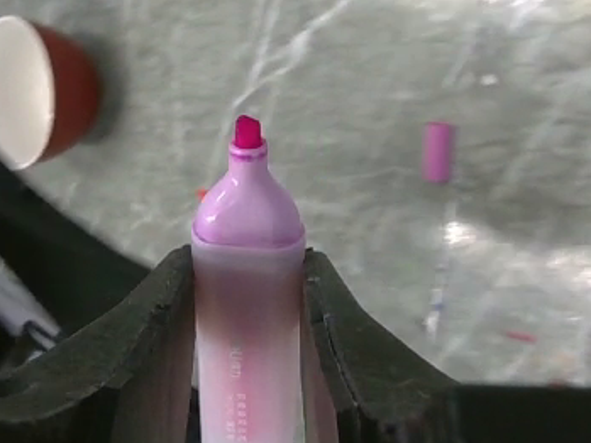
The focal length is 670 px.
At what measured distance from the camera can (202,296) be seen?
0.14 meters

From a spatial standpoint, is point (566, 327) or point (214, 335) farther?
point (566, 327)

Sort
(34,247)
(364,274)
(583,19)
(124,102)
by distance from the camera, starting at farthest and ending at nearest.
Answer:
(124,102)
(364,274)
(583,19)
(34,247)

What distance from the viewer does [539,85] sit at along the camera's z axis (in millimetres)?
318

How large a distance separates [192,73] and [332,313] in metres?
0.38

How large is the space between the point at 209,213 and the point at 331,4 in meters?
0.28

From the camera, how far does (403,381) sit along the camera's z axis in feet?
0.26

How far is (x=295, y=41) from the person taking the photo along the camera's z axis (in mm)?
402

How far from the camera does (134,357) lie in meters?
0.09

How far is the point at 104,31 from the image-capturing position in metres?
0.51

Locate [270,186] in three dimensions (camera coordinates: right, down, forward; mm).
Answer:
(-5, -7, 131)

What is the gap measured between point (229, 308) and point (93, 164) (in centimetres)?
44.1

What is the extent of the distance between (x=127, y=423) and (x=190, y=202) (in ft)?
1.34

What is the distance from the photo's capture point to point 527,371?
1.128ft

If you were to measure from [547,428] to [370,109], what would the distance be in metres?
0.35

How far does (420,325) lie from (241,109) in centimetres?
18.0

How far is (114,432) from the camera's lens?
0.231ft

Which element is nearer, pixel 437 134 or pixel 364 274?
pixel 437 134

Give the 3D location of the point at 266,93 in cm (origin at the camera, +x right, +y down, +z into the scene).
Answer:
(-1.9, -8.2, 42.2)

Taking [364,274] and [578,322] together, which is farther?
[364,274]

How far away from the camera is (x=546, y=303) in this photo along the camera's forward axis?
33.3cm

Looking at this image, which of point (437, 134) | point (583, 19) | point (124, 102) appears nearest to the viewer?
point (583, 19)

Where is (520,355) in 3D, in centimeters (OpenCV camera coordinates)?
(11.4, 6.8, 34.5)
